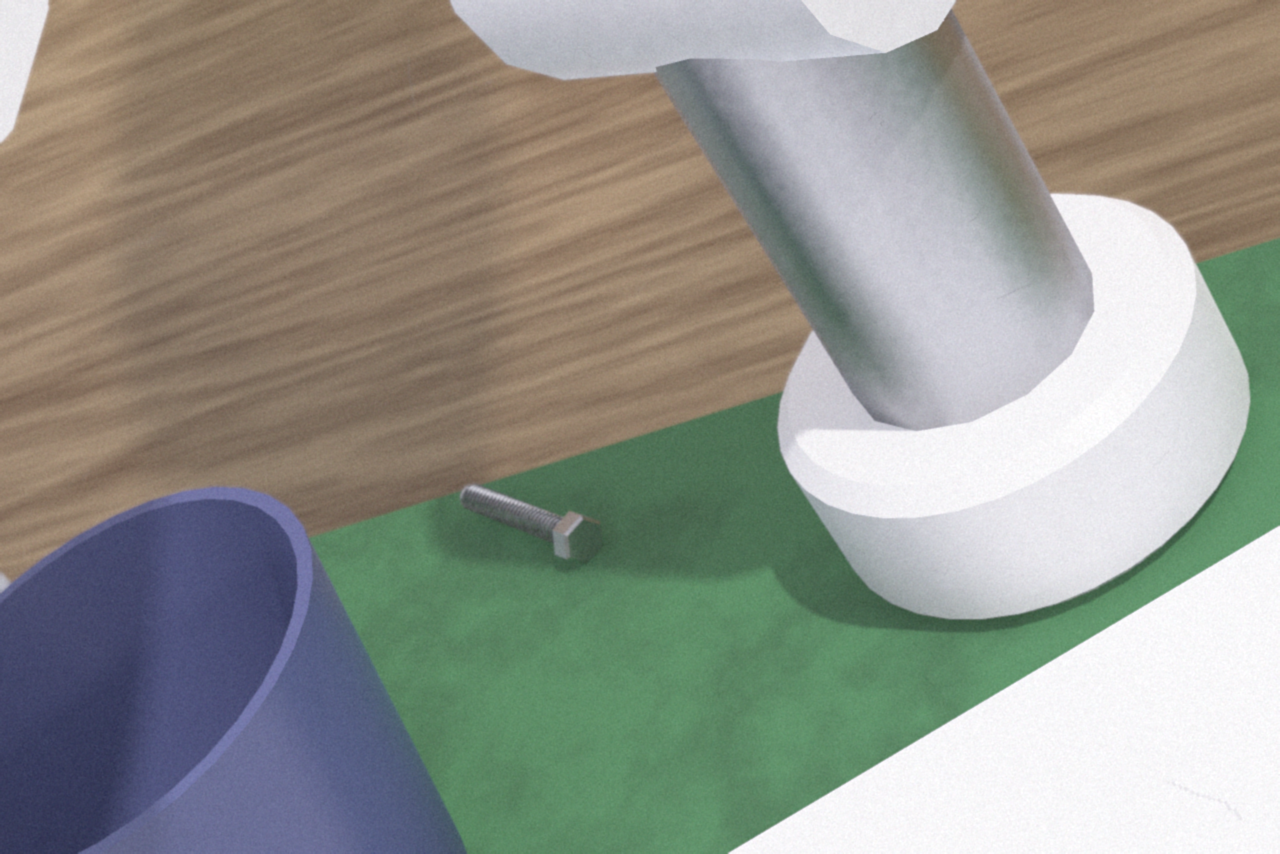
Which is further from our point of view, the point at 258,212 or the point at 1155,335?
the point at 258,212

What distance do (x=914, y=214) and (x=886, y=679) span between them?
0.091 m

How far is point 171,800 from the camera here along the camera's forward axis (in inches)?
17.29

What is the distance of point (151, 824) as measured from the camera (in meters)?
0.439

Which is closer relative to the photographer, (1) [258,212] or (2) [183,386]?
(1) [258,212]

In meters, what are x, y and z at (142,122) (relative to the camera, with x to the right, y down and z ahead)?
(-0.135, -0.083, 0.743)

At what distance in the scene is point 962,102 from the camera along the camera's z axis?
0.449 meters

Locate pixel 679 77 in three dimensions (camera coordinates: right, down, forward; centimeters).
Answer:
(0.6, -5.6, 44.0)

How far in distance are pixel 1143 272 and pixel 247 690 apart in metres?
0.187

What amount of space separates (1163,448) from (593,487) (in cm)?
14.9

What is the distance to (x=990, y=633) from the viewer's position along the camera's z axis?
0.488 metres

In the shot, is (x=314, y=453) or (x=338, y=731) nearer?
(x=338, y=731)

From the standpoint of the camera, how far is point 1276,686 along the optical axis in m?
0.446

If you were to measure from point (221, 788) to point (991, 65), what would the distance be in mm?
332

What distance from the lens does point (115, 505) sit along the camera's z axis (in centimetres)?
84.7

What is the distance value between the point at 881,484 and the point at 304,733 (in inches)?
4.24

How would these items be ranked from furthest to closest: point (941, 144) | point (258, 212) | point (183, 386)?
point (183, 386)
point (258, 212)
point (941, 144)

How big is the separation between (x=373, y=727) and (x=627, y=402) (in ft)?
1.053

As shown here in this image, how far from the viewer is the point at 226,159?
2.454ft

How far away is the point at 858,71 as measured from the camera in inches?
17.08

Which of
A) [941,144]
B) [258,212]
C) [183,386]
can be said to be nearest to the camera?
[941,144]

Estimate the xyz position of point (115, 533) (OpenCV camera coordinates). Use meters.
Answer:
(-0.098, 0.020, 0.511)

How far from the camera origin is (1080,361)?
47.3cm
